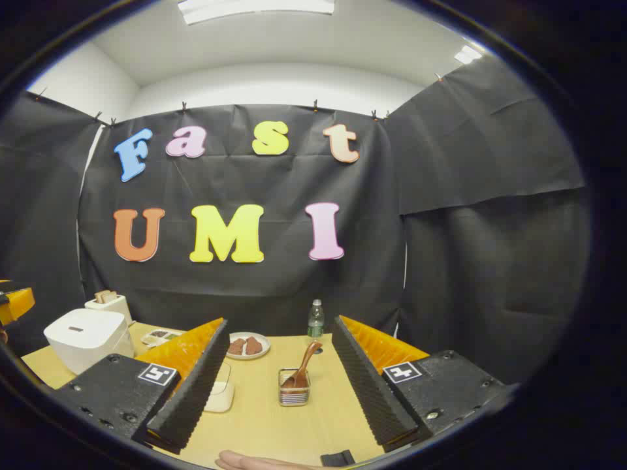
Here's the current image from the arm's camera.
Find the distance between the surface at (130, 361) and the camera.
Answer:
1.9 in
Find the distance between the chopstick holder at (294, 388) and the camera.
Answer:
13.9 in
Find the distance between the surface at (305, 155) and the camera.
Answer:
41.8 in
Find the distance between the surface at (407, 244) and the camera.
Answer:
40.7 in
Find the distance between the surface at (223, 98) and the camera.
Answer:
38.6 in
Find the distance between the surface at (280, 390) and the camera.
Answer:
13.9 in
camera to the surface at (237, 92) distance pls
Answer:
40.4 in
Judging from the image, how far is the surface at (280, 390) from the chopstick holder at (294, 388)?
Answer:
1.3 in
